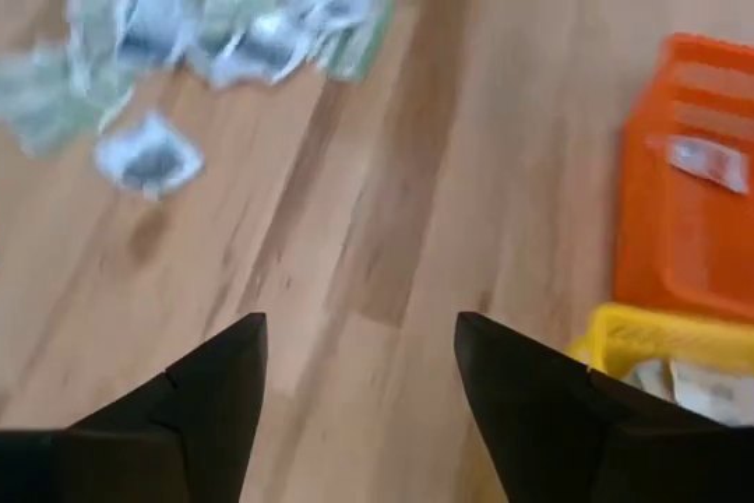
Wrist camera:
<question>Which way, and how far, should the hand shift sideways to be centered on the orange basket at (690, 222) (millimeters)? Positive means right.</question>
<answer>209</answer>
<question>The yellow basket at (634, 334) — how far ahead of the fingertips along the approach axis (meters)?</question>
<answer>0.078</answer>
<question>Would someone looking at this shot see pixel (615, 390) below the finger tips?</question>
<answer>yes</answer>
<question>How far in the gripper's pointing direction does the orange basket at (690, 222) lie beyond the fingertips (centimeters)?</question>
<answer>16.2</answer>
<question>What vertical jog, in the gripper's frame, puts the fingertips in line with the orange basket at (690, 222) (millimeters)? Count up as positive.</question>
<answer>-22</answer>
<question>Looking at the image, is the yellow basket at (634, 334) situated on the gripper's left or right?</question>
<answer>right</answer>
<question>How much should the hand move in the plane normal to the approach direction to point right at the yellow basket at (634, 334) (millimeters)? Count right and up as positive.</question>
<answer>(127, -48)</answer>
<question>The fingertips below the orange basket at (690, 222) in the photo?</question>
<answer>yes</answer>
